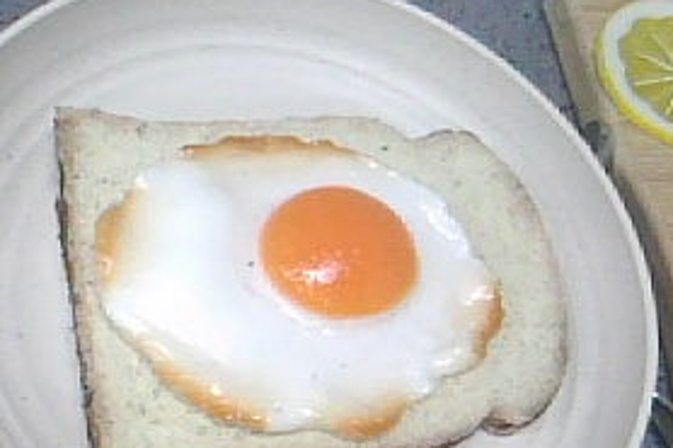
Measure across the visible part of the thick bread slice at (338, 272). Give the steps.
Real size ≈ 13.5 cm
Opposite edges: (72, 306), (548, 247)
Apparent size = sqrt((548 - 72)^2 + (306 - 247)^2) = 480 px
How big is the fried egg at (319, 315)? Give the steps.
Real size ≈ 9.0 cm
Opposite edges: (194, 149), (397, 420)
Apparent size = sqrt((397 - 194)^2 + (420 - 149)^2) = 339 px
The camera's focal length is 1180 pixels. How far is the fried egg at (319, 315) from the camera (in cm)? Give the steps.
Distance from the camera = focal length * real size / apparent size = 1180 * 9.0 / 339 = 31.3 cm
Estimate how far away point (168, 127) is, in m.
0.325
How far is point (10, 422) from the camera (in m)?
0.286
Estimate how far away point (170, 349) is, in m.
0.290
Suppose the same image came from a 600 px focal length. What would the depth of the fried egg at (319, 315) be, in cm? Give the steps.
Distance from the camera = focal length * real size / apparent size = 600 * 9.0 / 339 = 15.9 cm
